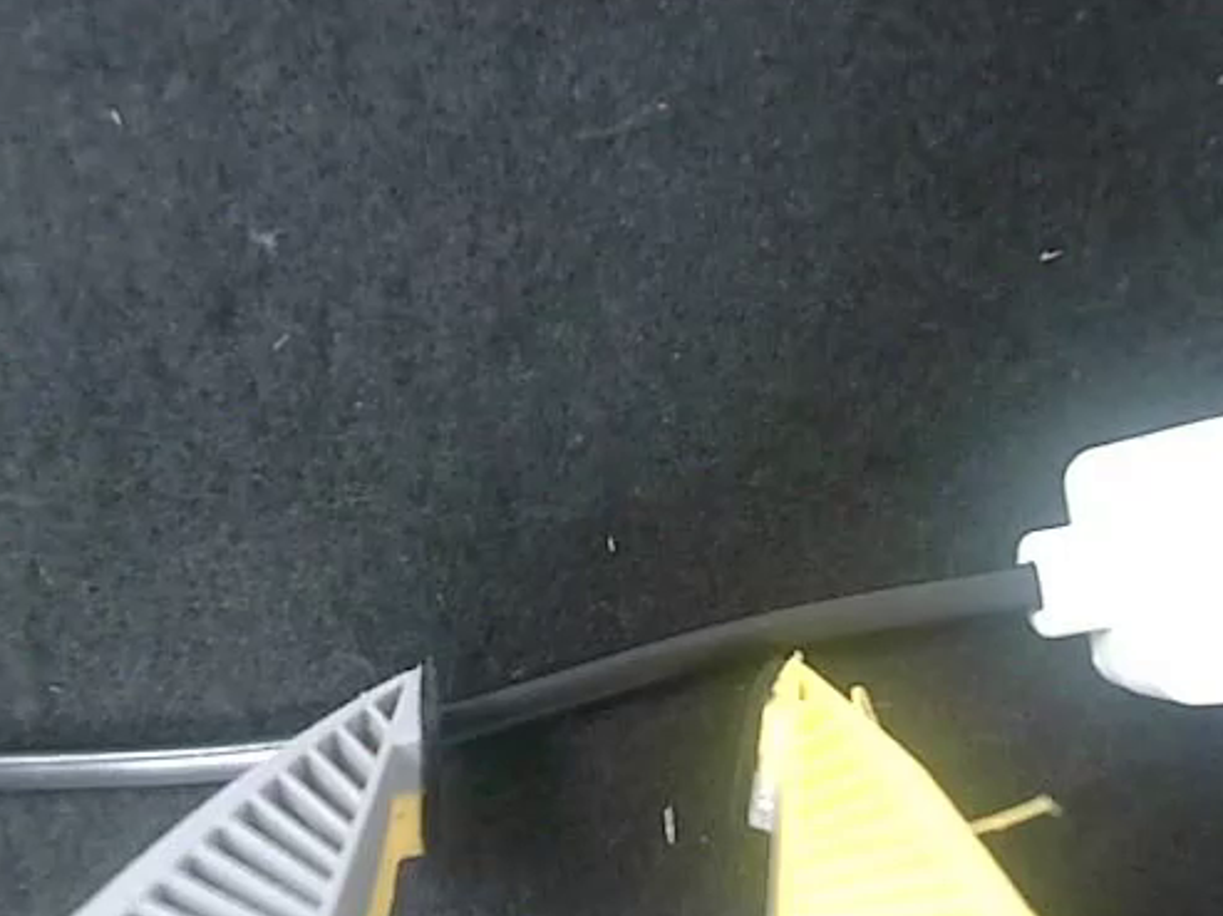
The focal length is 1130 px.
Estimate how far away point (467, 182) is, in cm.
13.6
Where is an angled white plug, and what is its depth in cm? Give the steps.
Location: (1206, 562)
Edge pixels: (1188, 425), (1214, 704)
Apparent size = sqrt((1214 - 1188)^2 + (704 - 425)^2) = 280 px
Physical size: about 2.9 cm
Depth = focal length * physical size / apparent size = 1130 * 2.9 / 280 = 11.7 cm
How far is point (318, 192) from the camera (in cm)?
13.6
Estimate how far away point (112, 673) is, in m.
0.134
